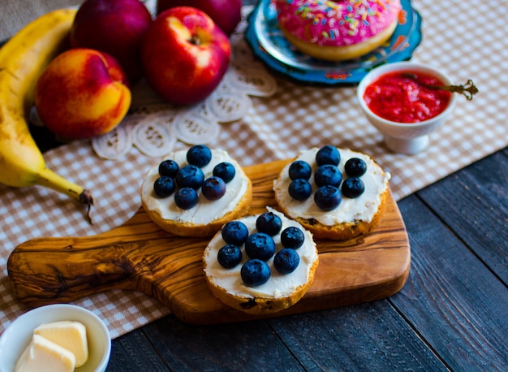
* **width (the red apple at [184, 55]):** 7.2 cm
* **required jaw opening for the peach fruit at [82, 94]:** 6.8 cm
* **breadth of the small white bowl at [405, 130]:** 6.5 cm
